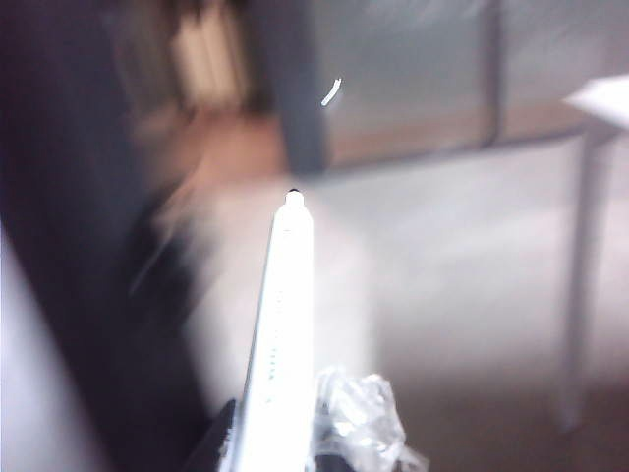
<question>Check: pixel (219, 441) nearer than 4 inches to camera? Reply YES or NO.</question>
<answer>YES</answer>
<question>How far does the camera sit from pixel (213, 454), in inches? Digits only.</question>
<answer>3.2</answer>
